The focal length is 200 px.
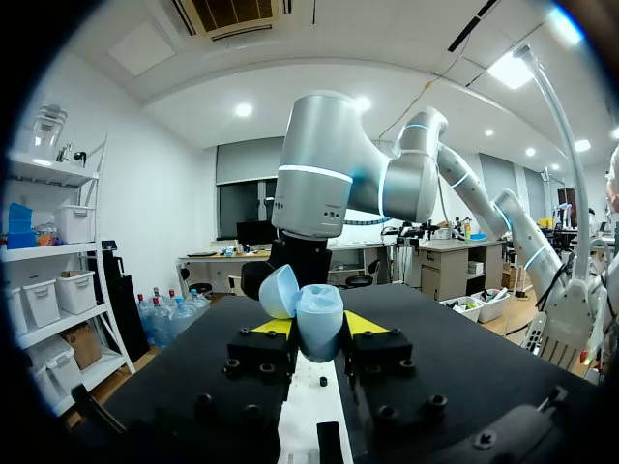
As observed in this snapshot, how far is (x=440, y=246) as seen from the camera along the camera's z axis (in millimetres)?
1755

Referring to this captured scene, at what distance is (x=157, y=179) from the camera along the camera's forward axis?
1.79 metres

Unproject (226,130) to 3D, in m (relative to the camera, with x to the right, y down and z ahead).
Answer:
(-1.302, -1.498, 2.386)

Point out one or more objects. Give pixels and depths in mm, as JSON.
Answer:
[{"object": "earbud case", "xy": [319, 323], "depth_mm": 99}]

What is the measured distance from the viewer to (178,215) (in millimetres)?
2269

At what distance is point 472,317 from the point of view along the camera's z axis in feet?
3.99

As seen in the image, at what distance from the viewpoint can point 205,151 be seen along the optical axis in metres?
2.89

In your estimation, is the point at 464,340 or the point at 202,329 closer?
the point at 464,340

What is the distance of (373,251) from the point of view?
8.975 feet

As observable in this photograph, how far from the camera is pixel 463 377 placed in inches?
7.29

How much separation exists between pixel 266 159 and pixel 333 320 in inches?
127.31

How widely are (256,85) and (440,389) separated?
2.34 metres

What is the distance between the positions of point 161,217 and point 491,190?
213.73 inches

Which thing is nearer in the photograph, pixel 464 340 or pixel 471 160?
pixel 464 340

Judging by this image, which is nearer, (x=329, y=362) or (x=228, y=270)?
(x=329, y=362)

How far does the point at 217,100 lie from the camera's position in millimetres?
1637

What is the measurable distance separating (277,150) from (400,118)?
6.331 feet

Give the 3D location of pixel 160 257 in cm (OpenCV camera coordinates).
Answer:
(-185.0, 25.2, 183.4)
